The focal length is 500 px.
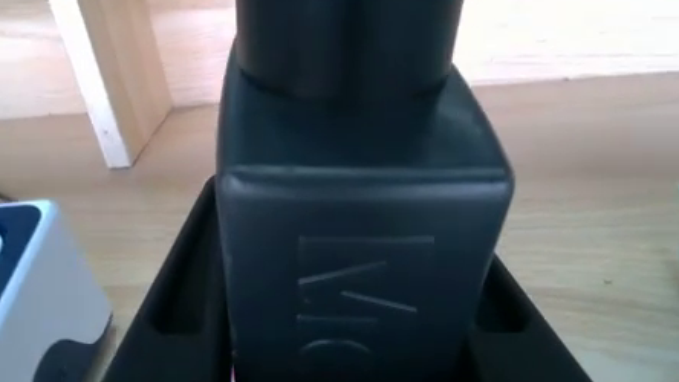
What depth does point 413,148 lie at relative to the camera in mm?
64

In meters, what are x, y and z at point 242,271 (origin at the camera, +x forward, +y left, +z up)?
(0.065, 0.013, -0.011)

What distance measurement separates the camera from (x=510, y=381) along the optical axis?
7.5 cm

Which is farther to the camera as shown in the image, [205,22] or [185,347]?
[205,22]

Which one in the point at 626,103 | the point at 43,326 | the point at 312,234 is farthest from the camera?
the point at 626,103

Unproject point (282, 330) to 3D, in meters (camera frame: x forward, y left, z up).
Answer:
(0.072, 0.009, -0.021)

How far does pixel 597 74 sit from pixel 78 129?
1.372ft

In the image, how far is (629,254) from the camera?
0.242 meters

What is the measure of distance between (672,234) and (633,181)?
0.146 ft

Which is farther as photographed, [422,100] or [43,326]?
[43,326]

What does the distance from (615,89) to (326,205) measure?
373 millimetres

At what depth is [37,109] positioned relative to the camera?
1.408 ft

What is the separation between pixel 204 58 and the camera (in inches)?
16.03

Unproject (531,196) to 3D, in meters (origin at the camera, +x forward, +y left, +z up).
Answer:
(0.282, -0.103, -0.003)

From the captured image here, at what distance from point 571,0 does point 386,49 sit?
0.363 m

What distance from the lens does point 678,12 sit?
0.375 m

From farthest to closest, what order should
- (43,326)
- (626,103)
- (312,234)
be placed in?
1. (626,103)
2. (43,326)
3. (312,234)

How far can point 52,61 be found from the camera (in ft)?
1.346

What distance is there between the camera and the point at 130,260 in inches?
10.39

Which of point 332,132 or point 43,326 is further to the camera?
point 43,326

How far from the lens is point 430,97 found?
0.240ft

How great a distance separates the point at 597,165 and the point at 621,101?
0.085 metres
